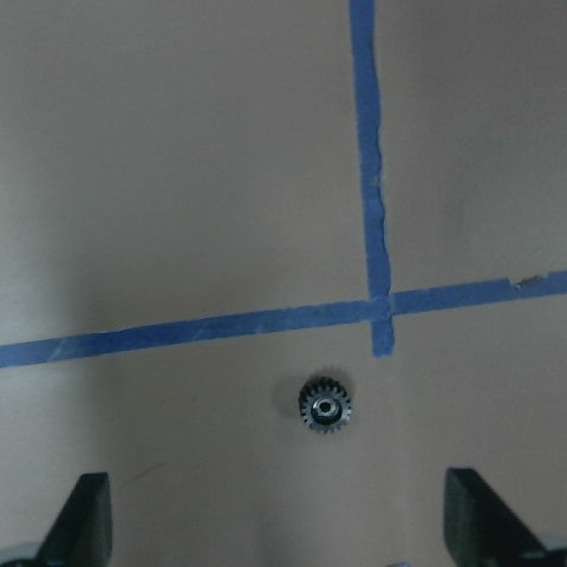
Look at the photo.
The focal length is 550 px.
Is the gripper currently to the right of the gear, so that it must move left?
no
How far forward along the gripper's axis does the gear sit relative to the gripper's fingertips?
approx. 7.1 cm
